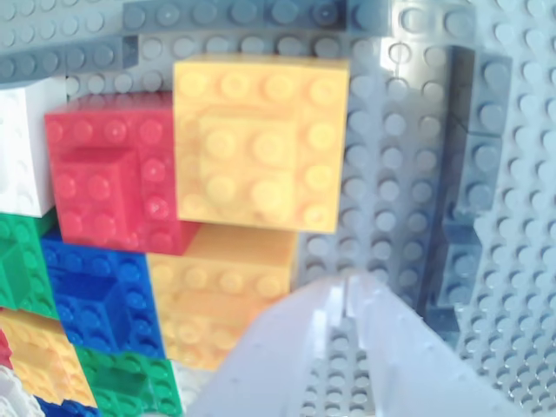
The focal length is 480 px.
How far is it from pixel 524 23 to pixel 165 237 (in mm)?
93

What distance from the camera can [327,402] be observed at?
0.142m

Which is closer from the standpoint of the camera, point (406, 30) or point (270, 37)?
point (406, 30)

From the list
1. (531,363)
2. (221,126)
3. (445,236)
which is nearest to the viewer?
(221,126)

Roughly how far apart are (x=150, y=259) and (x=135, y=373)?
40 mm

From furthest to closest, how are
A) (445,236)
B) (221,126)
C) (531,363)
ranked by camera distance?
(531,363) → (445,236) → (221,126)

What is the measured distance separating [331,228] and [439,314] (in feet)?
0.134

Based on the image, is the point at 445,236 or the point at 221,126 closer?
the point at 221,126

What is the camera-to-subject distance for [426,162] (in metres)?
0.106

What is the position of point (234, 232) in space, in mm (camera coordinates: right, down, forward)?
(-17, 10, 112)

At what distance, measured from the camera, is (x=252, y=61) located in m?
0.086

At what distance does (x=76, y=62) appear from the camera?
0.300 feet

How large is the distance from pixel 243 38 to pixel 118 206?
0.147 ft

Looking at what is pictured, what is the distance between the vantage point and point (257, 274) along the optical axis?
9.9 cm

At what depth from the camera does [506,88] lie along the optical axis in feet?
0.261

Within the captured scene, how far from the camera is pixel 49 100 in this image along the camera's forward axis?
3.82 inches

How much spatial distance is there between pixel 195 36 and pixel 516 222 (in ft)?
0.296

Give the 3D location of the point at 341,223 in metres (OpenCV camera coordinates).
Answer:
(0.009, 0.008, 0.115)

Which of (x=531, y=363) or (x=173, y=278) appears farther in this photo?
(x=531, y=363)

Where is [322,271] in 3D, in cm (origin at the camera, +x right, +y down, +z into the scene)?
(0.5, 2.0, 12.0)

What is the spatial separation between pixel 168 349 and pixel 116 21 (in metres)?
0.081

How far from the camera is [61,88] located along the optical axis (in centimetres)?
10.2

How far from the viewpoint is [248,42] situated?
0.099 meters
